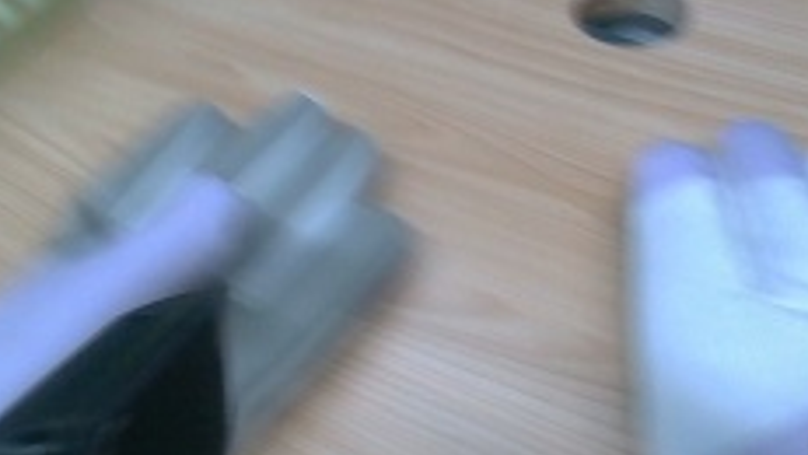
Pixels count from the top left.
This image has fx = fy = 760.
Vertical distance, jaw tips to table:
11.0 centimeters.
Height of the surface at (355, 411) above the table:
0.0 centimeters.
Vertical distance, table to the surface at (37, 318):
4.6 centimeters.
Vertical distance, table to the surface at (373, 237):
2.0 centimeters.
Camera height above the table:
20.6 centimeters.
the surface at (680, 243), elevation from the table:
3.4 centimeters.
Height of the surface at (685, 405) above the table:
3.2 centimeters.
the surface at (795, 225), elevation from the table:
3.9 centimeters.
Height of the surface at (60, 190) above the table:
0.0 centimeters.
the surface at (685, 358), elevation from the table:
3.3 centimeters.
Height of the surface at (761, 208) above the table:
3.7 centimeters.
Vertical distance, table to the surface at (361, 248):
2.0 centimeters.
